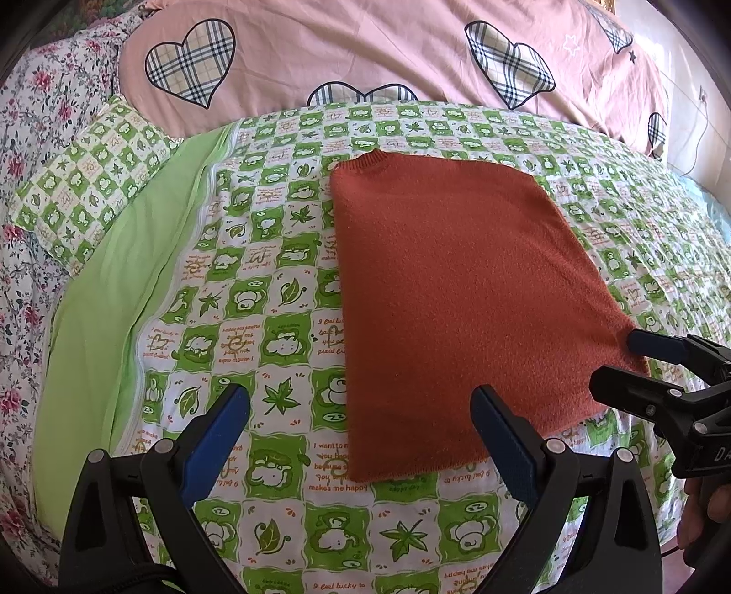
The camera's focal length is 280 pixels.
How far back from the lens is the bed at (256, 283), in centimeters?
24.9 cm
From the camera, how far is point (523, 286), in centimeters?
18.5 cm
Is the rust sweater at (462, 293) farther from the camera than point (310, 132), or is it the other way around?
Point (310, 132)
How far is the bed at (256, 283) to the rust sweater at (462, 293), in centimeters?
17.8 cm
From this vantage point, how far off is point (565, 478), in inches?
2.0 in
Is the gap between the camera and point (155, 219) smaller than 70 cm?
Yes
